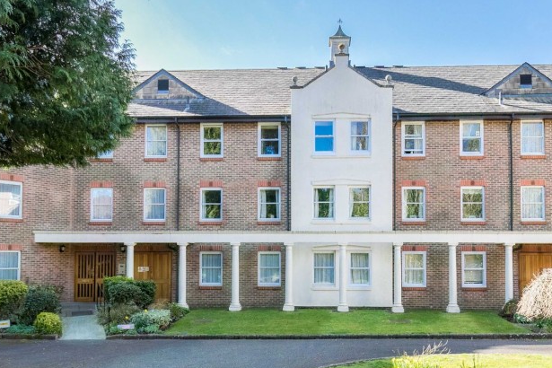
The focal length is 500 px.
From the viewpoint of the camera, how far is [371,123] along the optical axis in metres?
21.4

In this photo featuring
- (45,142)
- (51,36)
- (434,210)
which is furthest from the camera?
(434,210)

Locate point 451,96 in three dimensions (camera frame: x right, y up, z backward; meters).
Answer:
(8.10, 3.99, -22.85)

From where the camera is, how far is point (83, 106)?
8.92 meters

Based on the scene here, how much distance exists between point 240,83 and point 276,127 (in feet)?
14.2

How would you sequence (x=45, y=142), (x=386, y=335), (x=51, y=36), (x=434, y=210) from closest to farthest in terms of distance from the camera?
(x=51, y=36) → (x=45, y=142) → (x=386, y=335) → (x=434, y=210)

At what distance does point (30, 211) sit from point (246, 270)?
367 inches

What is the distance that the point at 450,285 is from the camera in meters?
19.8

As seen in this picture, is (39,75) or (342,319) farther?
(342,319)

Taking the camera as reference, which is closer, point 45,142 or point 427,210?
point 45,142

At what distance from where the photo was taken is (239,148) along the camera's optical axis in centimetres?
2266

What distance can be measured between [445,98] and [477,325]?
1057 centimetres

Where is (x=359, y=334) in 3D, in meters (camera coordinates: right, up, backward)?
(2.67, -4.80, -15.64)

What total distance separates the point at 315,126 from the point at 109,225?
404 inches

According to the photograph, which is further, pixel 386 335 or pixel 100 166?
pixel 100 166

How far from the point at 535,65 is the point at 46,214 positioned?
2418 cm

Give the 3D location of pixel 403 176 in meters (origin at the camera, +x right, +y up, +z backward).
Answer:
(5.58, 0.31, -21.65)

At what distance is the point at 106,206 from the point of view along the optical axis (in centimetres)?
2329

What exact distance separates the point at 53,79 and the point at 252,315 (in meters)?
13.5

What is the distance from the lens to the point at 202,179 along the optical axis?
22697mm

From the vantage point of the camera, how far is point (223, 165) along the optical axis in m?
22.6

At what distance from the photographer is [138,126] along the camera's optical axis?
2327 centimetres

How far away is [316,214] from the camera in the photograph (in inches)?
843
